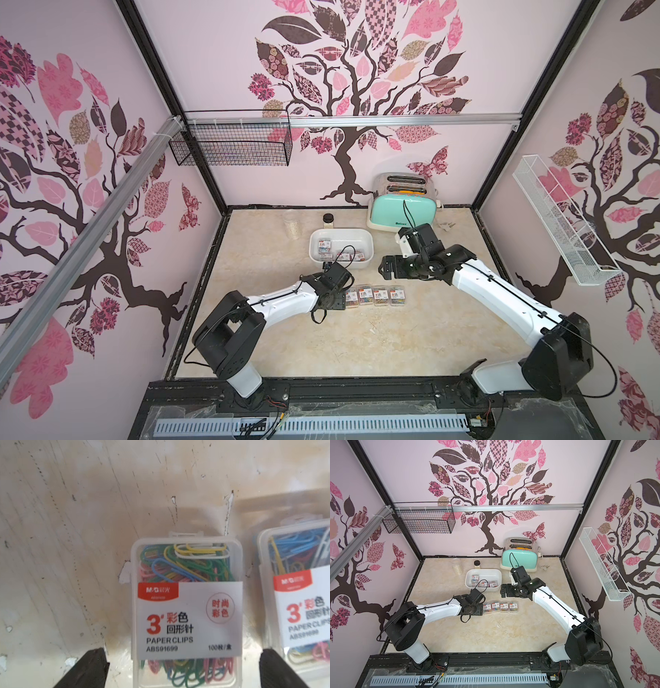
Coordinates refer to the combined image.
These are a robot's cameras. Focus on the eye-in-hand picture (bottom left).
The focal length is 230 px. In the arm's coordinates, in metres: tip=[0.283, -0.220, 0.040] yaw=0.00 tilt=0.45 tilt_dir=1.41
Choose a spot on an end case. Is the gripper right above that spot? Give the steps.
End case: at (192, 612)
Going straight down, the gripper lands at: (176, 658)
Offset right in the image ≈ 0.007 m
Offset up in the image ≈ 0.019 m
Image right, in the arm's axes = (cos(yaw), sin(yaw)) = (cos(0.00), sin(0.00)) = (1.000, 0.000)
Image up, in the arm's axes = (-sin(yaw), cos(yaw)) = (0.000, 1.000)
Move = offset right × image right + offset up × image up = 0.007 × (1.000, 0.000) + 0.019 × (0.000, 1.000) = (0.007, 0.019) m
Goal = tip + move = (0.283, -0.220) + (0.007, 0.019) = (0.290, -0.201) m
Distance to move = √(0.007² + 0.019²) = 0.02025 m
Lined up (within 0.02 m)? 0.02025 ≥ 0.02, so no
